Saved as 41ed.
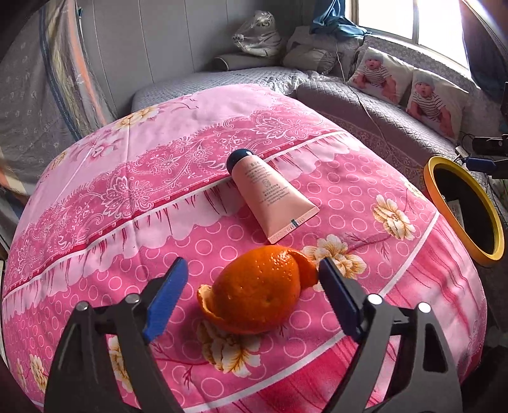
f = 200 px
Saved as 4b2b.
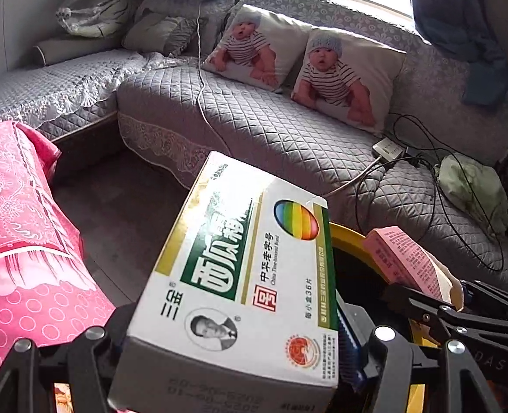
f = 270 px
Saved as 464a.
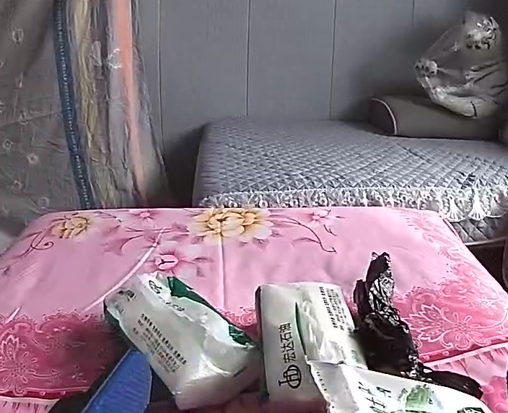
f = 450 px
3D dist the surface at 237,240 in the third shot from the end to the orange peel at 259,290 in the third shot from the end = 0.067 m
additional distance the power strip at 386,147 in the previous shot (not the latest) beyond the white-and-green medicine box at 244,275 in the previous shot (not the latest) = 0.672 m
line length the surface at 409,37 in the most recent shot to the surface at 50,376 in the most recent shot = 2.086 m
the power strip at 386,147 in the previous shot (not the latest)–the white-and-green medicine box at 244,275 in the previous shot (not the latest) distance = 0.823 m
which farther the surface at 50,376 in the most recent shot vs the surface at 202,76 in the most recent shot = The surface at 202,76 in the most recent shot
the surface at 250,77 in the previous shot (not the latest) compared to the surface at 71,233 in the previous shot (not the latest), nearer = The surface at 71,233 in the previous shot (not the latest)
